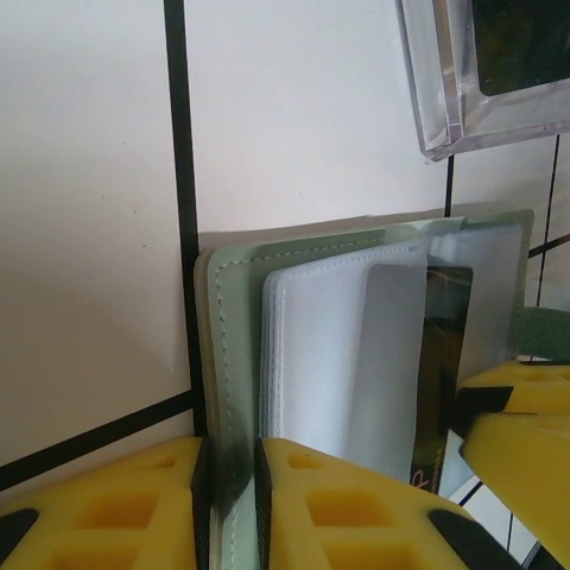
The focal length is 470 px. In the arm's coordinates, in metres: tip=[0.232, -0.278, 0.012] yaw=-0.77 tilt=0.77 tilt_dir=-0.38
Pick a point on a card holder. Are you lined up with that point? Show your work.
Card holder: at (234, 315)
Where the gripper would land if it went straight down: (232, 458)
Error right in the image ≈ 0.000 m
Error up in the image ≈ 0.030 m
Image right, in the arm's axes = (cos(yaw), sin(yaw)) = (cos(-0.77), sin(-0.77)) = (0.718, -0.696)
Image up, in the arm's axes = (-sin(yaw), cos(yaw)) = (0.696, 0.718)
Move = error right * image right + error up * image up = 0.000 * (0.718, -0.696) + 0.030 * (0.696, 0.718) = (0.021, 0.022) m
New position = tip + move = (0.232, -0.278) + (0.021, 0.022) = (0.253, -0.256) m
Length of the move = sqrt(0.021^2 + 0.022^2) = 0.030 m
Lined up (within 0.02 m)? 0.030 >= 0.02, so no
